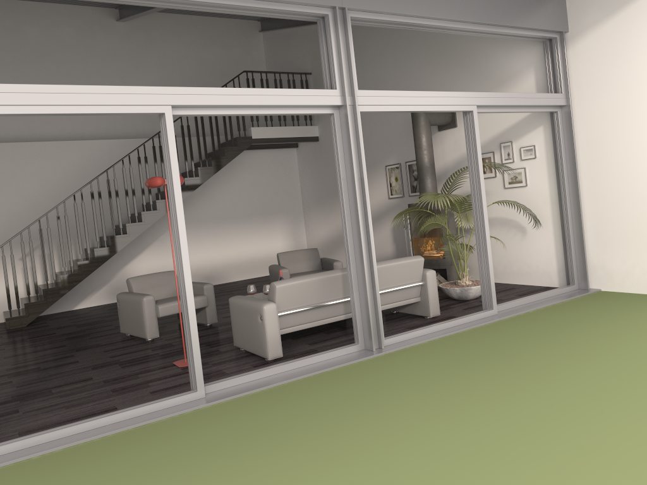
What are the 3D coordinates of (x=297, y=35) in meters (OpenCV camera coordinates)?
(-0.54, -3.92, 11.81)

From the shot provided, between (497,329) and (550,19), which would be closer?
(497,329)

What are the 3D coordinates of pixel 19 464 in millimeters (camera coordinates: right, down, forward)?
(-1840, 1477, 3393)

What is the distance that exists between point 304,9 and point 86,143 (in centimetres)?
679

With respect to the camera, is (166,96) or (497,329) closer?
(166,96)

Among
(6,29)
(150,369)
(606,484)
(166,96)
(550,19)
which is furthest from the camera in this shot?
(6,29)

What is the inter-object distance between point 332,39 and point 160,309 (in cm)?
368

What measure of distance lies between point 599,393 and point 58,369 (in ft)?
16.2

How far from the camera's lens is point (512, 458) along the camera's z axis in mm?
2792

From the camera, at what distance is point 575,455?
109 inches

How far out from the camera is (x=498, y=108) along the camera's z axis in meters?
6.11

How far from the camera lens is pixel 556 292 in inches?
257

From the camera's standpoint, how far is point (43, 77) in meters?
10.7

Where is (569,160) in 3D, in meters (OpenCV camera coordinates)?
(2.93, -0.72, 6.66)

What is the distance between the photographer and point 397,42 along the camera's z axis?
9165 mm

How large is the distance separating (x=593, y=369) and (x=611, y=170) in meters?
3.19

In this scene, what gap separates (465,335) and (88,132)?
8.85 m

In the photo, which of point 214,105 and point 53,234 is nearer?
point 214,105

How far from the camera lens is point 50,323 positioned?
8669 mm

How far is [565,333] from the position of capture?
4937mm

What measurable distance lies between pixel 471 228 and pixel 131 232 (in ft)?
18.4

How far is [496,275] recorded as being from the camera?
312 inches

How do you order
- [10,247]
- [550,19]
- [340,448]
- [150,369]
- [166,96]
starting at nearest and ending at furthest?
1. [340,448]
2. [166,96]
3. [150,369]
4. [550,19]
5. [10,247]
